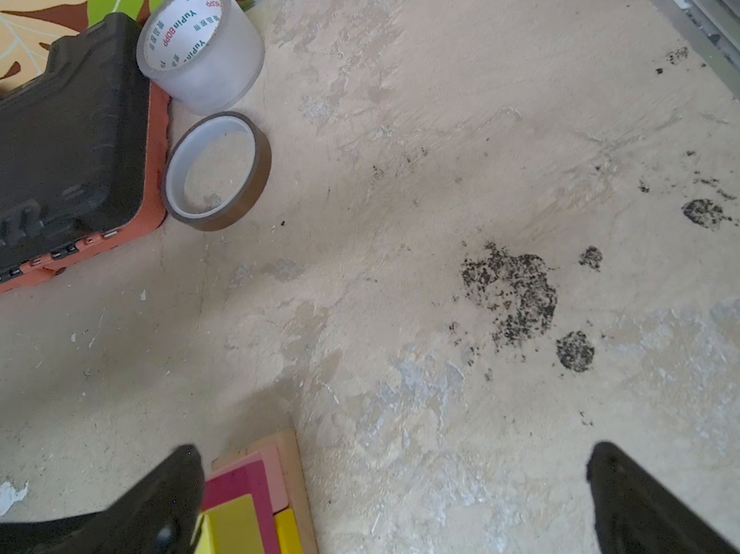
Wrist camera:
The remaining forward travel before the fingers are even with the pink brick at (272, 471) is 7.3 cm.
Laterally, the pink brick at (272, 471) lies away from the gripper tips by 6.2 cm to the left.
